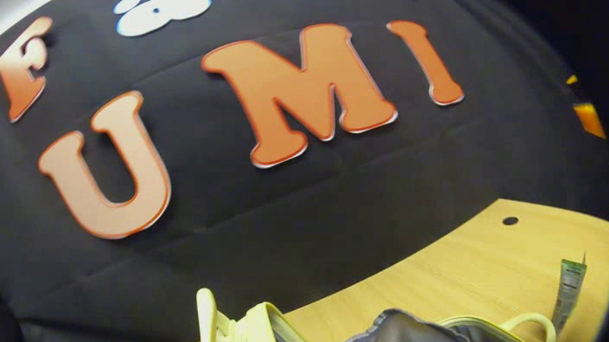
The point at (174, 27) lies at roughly 18.7 inches from the camera.
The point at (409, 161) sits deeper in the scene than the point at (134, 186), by 5.0 inches.
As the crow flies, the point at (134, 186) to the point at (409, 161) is 22.7 inches.
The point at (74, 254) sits 16.6 inches from the camera.
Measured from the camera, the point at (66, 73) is 16.5 inches away.
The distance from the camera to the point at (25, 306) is 13.3 inches.
